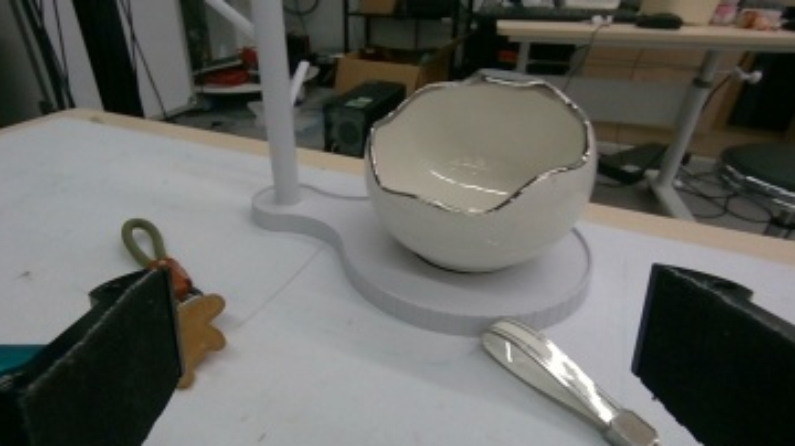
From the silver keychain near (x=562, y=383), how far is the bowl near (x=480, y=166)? Close to 6.5 inches.
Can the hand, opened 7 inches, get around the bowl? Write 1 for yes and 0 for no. 1
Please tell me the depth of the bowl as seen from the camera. Depth: 13.4 inches.
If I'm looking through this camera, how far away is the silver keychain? Somewhere near 9.4 inches.
